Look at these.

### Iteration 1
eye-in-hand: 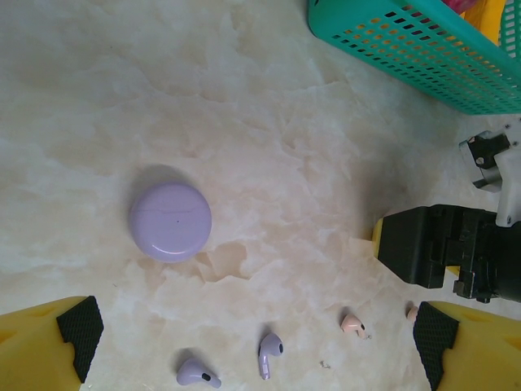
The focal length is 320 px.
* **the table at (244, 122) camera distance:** 24.2 cm
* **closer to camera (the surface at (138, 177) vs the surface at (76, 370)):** the surface at (76, 370)
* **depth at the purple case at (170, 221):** 18.6 cm
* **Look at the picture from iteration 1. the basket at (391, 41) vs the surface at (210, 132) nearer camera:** the surface at (210, 132)
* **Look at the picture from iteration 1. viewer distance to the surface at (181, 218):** 19.0 cm

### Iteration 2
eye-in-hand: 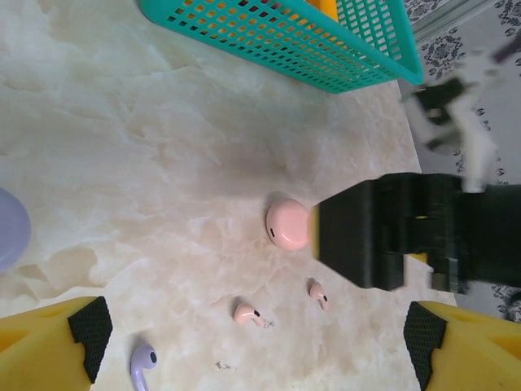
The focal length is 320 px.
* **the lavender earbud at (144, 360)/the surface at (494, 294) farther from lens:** the surface at (494, 294)
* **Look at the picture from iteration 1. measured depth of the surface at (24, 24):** 17.4 cm

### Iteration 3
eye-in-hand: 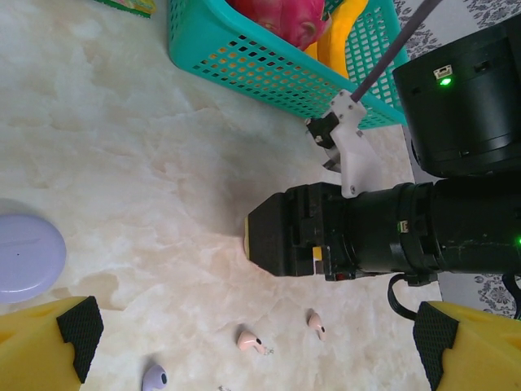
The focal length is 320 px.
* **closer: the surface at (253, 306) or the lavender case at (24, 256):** the lavender case at (24, 256)

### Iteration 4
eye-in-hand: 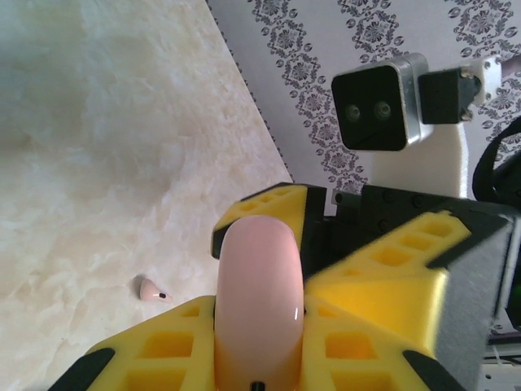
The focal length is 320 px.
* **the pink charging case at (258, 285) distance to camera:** 6.9 cm
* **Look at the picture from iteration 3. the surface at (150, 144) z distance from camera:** 26.6 cm
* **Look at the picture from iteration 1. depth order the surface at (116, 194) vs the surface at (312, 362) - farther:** the surface at (312, 362)
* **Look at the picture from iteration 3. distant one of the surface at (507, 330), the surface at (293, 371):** the surface at (293, 371)
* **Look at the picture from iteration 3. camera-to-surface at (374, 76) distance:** 20.9 cm
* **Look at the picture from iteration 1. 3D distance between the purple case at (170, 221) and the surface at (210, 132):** 7.4 cm
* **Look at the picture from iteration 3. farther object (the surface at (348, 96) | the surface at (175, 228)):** the surface at (175, 228)
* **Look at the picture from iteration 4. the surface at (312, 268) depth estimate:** 19.3 cm
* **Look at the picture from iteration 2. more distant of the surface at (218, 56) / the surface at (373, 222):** the surface at (218, 56)
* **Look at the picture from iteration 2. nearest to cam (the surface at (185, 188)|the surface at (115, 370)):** the surface at (115, 370)
